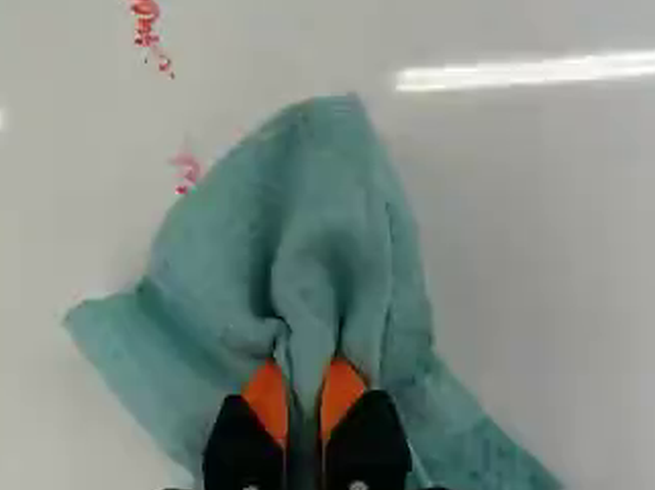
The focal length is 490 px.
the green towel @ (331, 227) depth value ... 16 centimetres
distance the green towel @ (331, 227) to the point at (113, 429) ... 13 centimetres
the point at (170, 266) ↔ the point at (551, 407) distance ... 17 centimetres
